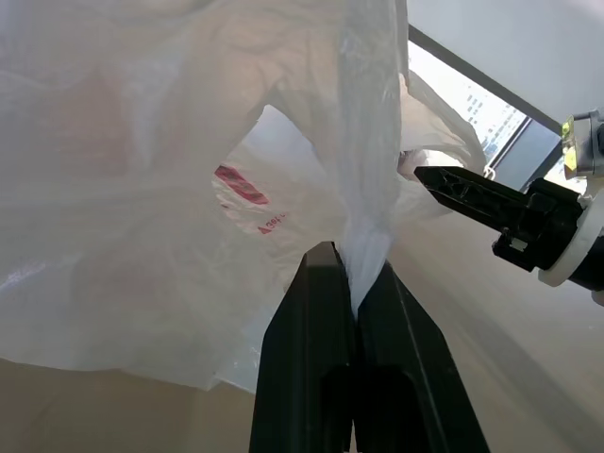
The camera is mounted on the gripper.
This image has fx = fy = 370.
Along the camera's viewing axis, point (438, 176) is 0.273 metres out.
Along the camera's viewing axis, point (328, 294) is 0.067 metres out.
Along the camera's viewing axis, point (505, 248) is 0.244 metres out.
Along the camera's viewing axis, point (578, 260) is 0.217 metres out.
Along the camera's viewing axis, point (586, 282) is 0.230 metres out.
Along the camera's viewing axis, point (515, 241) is 0.237 metres out.
